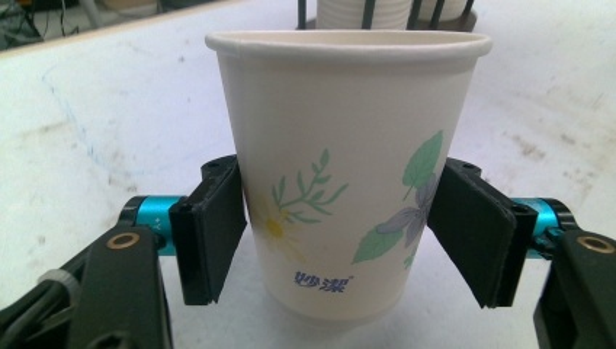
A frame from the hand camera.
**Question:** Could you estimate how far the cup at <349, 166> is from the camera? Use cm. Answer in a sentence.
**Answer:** The range from the camera to the cup at <349, 166> is 6.7 centimetres.

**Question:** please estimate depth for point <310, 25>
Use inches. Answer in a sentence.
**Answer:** Point <310, 25> has a depth from the camera of 11.0 inches.

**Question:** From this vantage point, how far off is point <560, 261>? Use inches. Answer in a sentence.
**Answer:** Seen from the camera, point <560, 261> lies at a depth of 2.4 inches.

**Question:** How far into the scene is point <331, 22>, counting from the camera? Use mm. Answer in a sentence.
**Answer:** Point <331, 22> sits 233 millimetres from the camera.

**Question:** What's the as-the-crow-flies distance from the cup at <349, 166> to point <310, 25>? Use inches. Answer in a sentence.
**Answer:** The distance from the cup at <349, 166> to point <310, 25> is 9.8 inches.

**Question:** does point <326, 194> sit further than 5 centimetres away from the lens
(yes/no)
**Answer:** Yes

